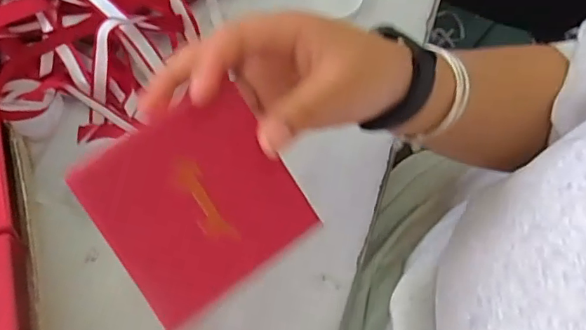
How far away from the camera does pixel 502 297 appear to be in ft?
0.915

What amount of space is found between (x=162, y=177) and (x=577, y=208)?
0.645 ft

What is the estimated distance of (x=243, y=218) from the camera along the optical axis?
9.23 inches

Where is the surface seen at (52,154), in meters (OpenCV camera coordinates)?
(-0.202, -0.007, 0.384)

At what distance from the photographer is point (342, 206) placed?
41.1cm

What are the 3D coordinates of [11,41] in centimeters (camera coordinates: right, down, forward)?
(-23.8, -10.3, 37.2)

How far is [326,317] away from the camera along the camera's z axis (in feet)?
1.262

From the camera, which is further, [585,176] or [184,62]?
[585,176]

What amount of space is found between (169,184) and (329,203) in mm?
205

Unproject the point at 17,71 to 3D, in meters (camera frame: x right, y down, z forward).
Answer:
(-0.238, -0.079, 0.383)

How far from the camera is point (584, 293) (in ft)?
0.830

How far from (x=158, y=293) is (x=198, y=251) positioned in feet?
0.086

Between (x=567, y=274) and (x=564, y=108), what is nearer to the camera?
(x=567, y=274)

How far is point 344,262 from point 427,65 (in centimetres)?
16.7

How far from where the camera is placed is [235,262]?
0.235 metres

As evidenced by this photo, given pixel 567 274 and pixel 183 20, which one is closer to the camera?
pixel 567 274

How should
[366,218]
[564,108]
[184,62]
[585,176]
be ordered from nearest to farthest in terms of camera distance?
[184,62], [585,176], [564,108], [366,218]

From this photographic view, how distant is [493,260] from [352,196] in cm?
13.8

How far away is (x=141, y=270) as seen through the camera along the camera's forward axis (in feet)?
0.720

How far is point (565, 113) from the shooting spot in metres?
0.352

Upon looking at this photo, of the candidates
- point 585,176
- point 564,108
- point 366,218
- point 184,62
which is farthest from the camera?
point 366,218

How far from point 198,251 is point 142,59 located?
0.207 metres

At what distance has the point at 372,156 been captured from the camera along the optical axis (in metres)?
0.422
